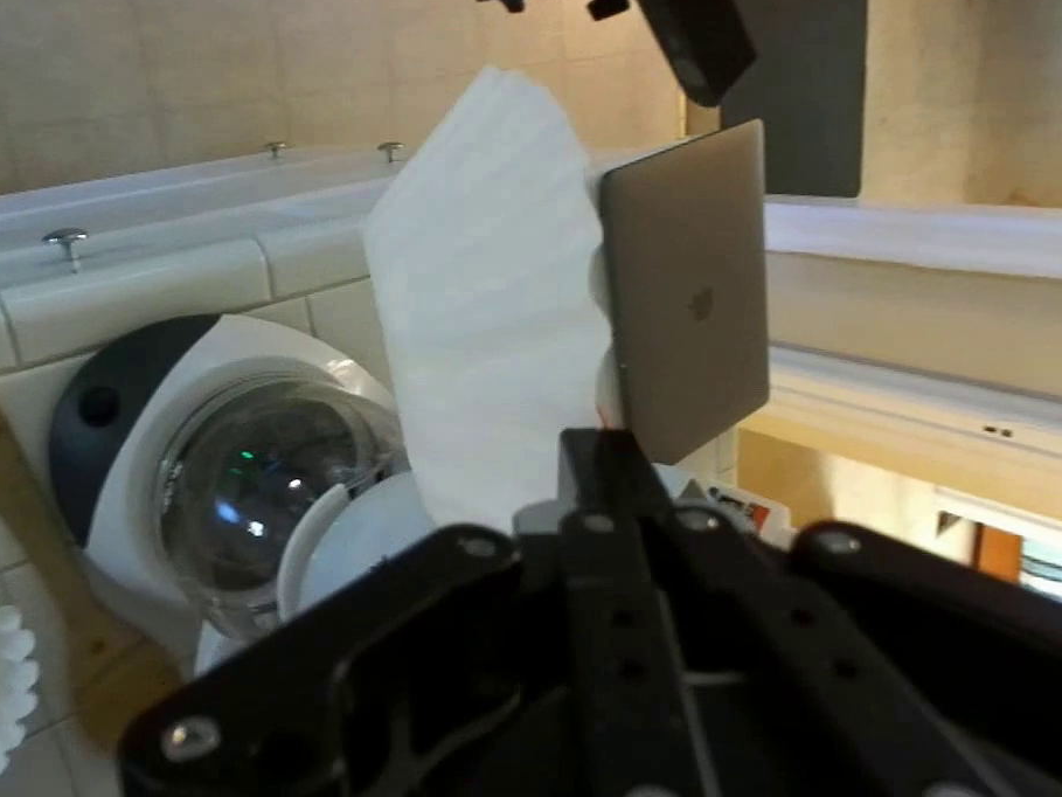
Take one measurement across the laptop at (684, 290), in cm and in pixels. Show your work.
Real size ≈ 31.4 cm
Edge pixels: (680, 144), (689, 454)
Apparent size = √((689 − 680)² + (454 − 144)²) = 310 px
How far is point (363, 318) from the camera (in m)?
0.619
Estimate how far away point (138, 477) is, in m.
0.485
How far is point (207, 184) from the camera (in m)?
0.916
